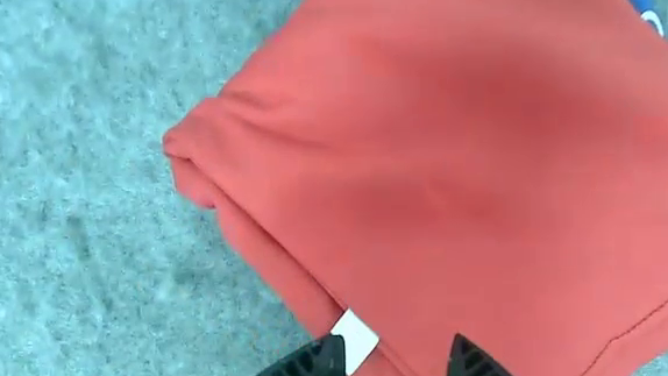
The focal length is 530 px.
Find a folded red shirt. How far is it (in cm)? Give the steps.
Location: (466, 184)
Edges: (316, 337), (657, 34)
Size in pixels = √((657 - 316)² + (337 - 34)²) = 456 px
Actual size ≈ 14.1 cm
Depth = focal length · actual size / size in pixels = 530 · 14.1 / 456 = 16.4 cm
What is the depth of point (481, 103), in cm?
15.5
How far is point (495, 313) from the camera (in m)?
0.169
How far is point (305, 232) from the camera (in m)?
0.148
